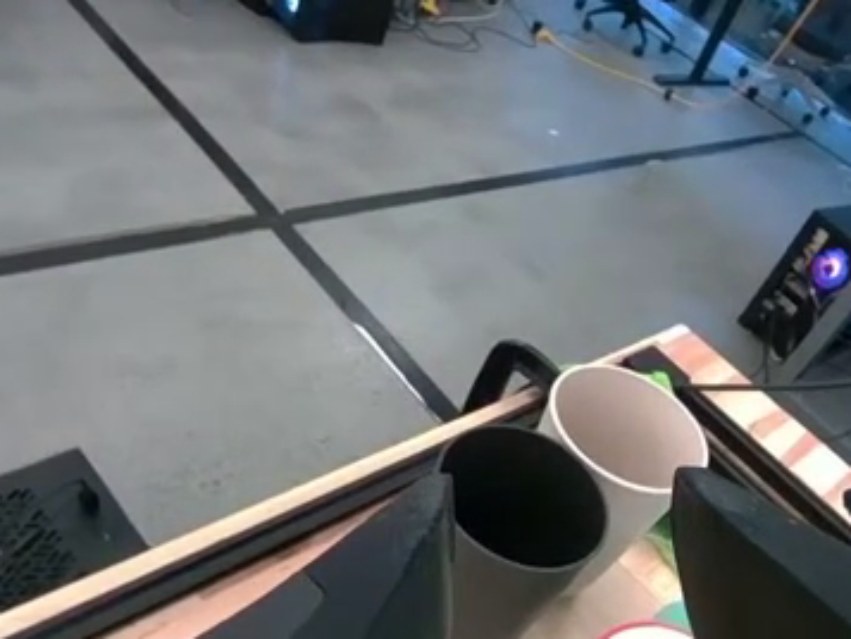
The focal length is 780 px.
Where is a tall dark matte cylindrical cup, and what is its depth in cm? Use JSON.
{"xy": [532, 518], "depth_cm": 36.0}
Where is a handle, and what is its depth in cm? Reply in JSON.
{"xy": [516, 358], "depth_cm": 80.3}
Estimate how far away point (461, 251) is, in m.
2.55
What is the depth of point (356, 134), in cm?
291.6
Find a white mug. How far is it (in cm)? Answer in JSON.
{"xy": [620, 423], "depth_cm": 42.4}
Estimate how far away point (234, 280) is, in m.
2.06
